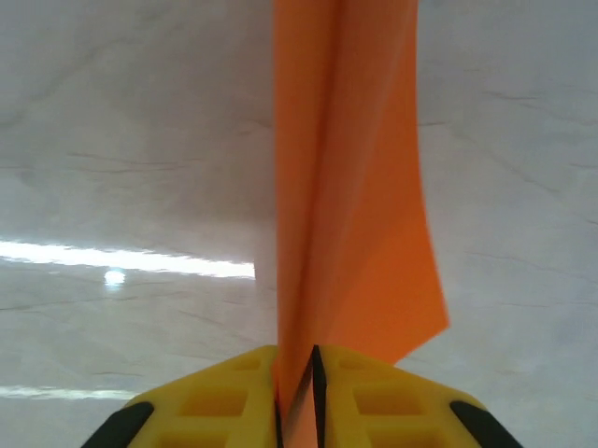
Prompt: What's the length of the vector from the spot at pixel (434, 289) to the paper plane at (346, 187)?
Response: 6.3 cm

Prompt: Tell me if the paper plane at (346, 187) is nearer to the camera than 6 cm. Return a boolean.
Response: false

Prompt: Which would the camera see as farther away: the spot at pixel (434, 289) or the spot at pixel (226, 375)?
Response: the spot at pixel (434, 289)

